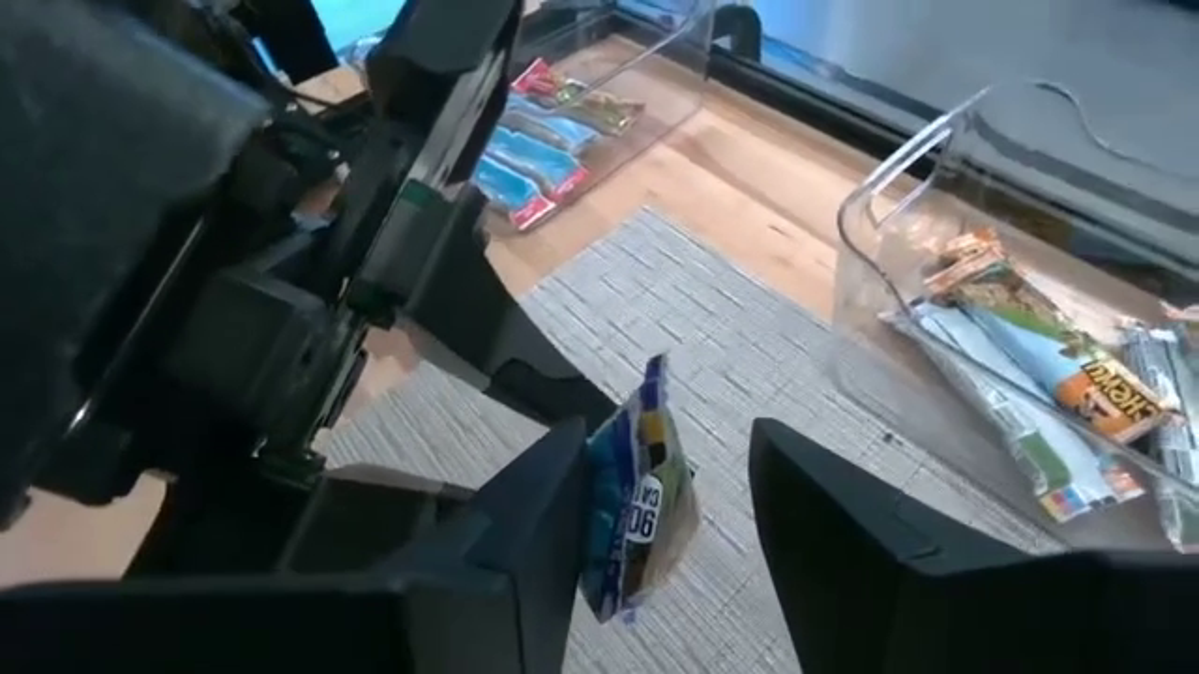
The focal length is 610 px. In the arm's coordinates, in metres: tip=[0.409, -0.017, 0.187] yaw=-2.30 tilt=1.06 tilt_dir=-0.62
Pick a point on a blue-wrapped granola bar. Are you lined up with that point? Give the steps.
Blue-wrapped granola bar: pixel (634, 491)
Going straight down, the gripper lands at: (670, 441)
Error right in the picture ≈ -0.005 m
Error up in the picture ≈ -0.014 m
Picture right, in the arm's axes = (cos(yaw), sin(yaw)) = (cos(-2.30), sin(-2.30)) = (-0.666, -0.746)
Picture up, in the arm's axes = (-sin(yaw), cos(yaw)) = (0.746, -0.666)
Move = error right × picture right + error up × picture up = -0.005 × (-0.666, -0.746) + (-0.014) × (0.746, -0.666) = (-0.007, 0.013) m
Goal = tip + move = (0.409, -0.017) + (-0.007, 0.013) = (0.402, -0.004) m
Distance to move = √((-0.007)² + 0.013²) = 0.015 m
Lined up (within 0.02 m)? 0.015 < 0.02, so yes
